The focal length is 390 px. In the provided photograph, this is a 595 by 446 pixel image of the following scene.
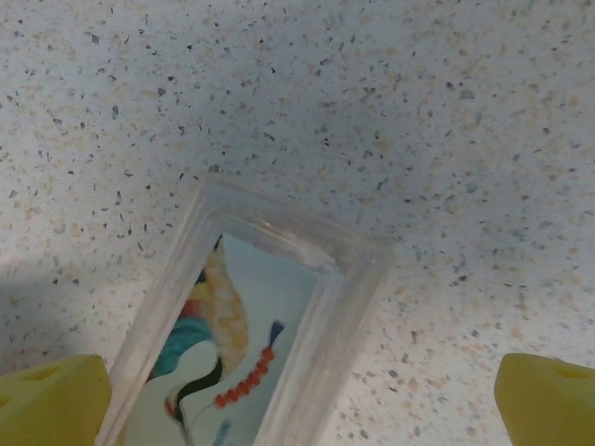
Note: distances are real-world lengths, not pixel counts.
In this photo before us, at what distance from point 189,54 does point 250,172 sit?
0.177 ft

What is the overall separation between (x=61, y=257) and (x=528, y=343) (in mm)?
180

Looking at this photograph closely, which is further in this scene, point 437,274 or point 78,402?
point 437,274

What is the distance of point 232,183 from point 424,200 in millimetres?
73

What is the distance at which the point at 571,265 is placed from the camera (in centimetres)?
14.1

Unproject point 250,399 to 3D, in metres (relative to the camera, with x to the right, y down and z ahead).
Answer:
(-0.011, 0.039, 0.085)

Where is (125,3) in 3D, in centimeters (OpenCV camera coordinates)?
(-7.0, -9.0, 15.9)

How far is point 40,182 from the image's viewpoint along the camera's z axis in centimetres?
15.6

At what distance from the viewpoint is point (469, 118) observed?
14.7cm

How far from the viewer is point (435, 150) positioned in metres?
0.15

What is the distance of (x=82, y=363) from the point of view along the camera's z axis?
83 mm

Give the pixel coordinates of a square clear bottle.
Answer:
(254, 346)

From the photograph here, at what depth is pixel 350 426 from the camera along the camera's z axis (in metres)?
0.14

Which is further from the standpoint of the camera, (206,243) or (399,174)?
(399,174)

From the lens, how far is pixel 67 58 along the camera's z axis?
15.9 centimetres

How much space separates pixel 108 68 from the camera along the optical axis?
0.516 ft

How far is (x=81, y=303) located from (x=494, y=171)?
0.17 m
